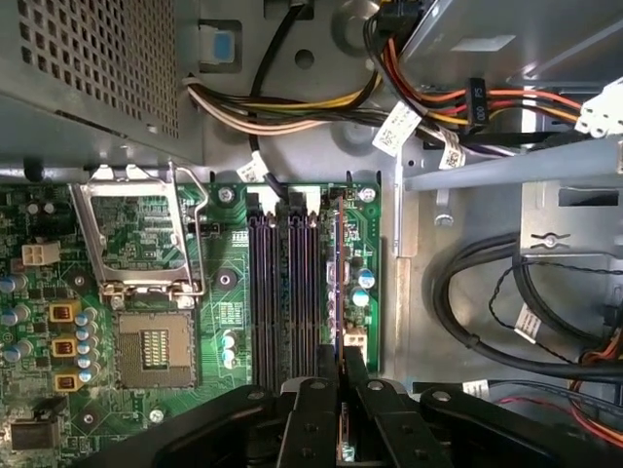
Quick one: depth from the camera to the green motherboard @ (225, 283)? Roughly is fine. 20 cm
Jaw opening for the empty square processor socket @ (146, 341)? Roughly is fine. 4 cm
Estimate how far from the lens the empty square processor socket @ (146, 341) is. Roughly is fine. 20 cm
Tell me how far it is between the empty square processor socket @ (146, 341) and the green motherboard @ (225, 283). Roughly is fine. 5 cm
